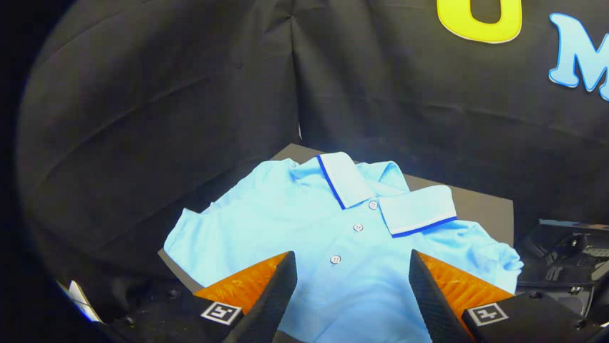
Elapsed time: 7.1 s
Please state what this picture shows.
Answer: The picture shows a light blue collared shirt lying on a dark surface in front of a gripper's two black and orange fingers.
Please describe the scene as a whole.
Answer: A light blue shirt with a buttoned front and a pale collar edged in darker blue is spread on a dark, flat surface. Black fabric hangs behind it, with a yellow shape and a light blue letter visible near the top right. Two black and orange gripper fingers with square black and white markers extend into the view from the bottom.
Along the viewing direction, how far away is the point at (478, 204)? Roughly is fine.
Answer: 243mm
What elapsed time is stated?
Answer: 7.1 s
